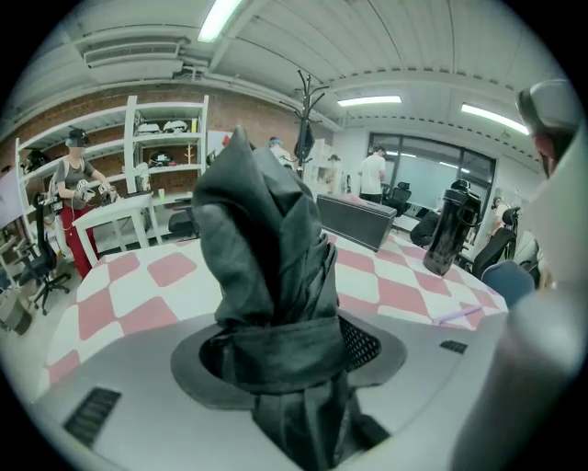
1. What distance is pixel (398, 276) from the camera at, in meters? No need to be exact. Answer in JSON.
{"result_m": 0.23}
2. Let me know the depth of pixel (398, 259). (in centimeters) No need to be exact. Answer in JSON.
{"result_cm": 29}
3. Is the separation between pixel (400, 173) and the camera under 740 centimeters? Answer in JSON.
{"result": true}
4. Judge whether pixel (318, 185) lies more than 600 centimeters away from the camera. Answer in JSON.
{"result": false}
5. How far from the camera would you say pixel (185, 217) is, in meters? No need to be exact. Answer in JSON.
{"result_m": 1.27}
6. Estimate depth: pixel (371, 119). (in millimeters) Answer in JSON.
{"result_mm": 2976}
